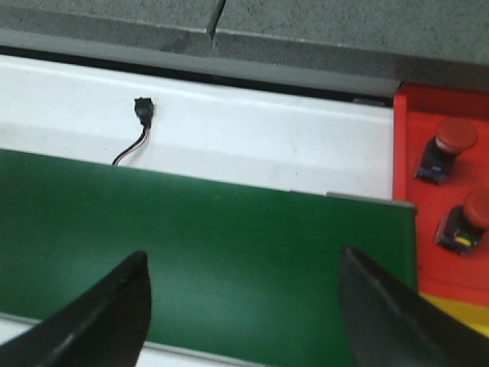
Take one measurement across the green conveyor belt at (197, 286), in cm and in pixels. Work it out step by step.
Real span ~ 13.7 cm
Opposite edges: (189, 347), (212, 182)
Apparent span = sqrt((212 - 189)**2 + (347 - 182)**2) = 167 px
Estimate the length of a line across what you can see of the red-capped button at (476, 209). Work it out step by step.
Real span ~ 3.3 cm
Opposite edges: (476, 189), (476, 226)
Apparent span = 226 - 189 = 37 px
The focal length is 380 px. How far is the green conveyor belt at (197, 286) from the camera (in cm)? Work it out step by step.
Distance = focal length * real span / apparent span = 380 * 13.7 / 167 = 31.2 cm
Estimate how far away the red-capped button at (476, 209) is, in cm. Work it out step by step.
Distance = focal length * real span / apparent span = 380 * 3.3 / 37 = 33.9 cm
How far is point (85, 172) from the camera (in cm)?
35.3
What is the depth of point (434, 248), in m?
0.378
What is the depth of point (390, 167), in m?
0.428
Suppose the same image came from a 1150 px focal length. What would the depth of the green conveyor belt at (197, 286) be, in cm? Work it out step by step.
Distance = focal length * real span / apparent span = 1150 * 13.7 / 167 = 94.3 cm
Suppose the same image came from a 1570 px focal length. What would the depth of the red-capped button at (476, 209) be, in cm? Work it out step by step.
Distance = focal length * real span / apparent span = 1570 * 3.3 / 37 = 140.0 cm
